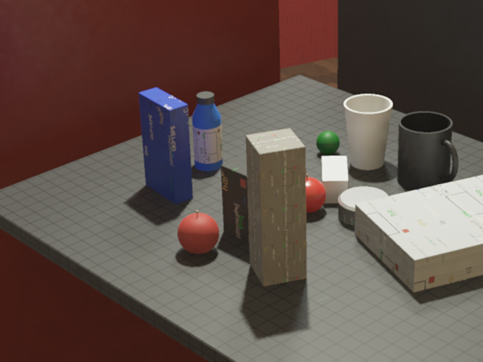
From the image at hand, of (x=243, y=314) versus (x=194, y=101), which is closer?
(x=243, y=314)

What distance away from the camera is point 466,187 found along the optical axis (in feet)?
6.482

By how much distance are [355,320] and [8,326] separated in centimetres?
86.3

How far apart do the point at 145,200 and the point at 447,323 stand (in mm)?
603

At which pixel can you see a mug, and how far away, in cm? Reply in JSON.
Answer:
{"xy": [426, 151], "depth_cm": 204.9}

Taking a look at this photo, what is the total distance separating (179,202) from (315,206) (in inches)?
9.26

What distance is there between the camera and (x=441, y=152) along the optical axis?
6.747ft

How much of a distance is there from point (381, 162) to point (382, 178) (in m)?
0.045

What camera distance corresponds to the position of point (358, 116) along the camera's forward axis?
2.113 meters

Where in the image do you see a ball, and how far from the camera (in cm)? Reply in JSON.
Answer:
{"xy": [327, 142], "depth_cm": 220.1}

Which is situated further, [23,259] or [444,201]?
[23,259]

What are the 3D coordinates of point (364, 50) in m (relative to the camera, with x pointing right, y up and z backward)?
(0.257, 0.275, -2.585)

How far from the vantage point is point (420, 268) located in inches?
70.48

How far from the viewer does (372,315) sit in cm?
175.5

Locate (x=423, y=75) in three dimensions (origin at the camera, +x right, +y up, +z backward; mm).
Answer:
(367, 213, -2480)

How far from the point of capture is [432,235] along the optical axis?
1841mm

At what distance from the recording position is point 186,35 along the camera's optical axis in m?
2.422

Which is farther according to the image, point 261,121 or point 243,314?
point 261,121

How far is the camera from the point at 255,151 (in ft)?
5.755
